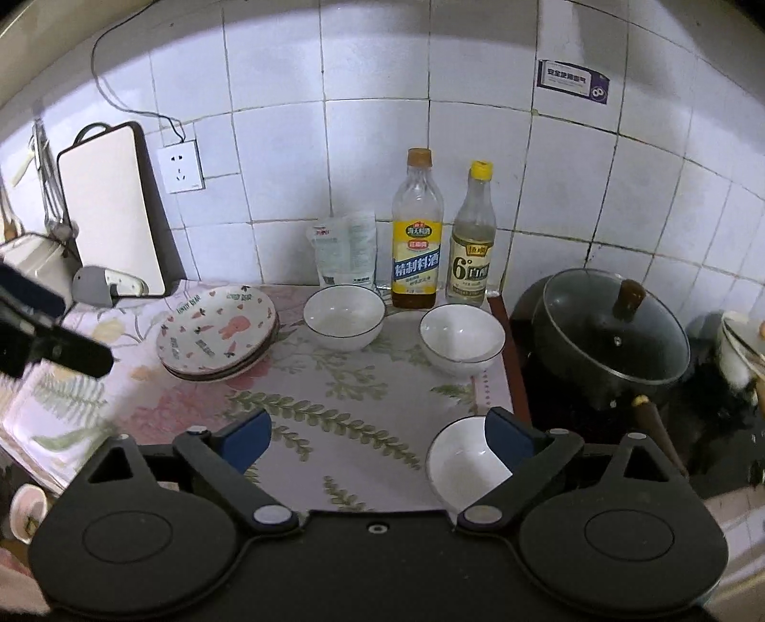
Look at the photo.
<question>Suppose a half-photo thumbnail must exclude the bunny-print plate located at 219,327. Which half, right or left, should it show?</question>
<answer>Right</answer>
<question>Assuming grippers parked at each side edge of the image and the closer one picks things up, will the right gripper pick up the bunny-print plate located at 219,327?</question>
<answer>No</answer>
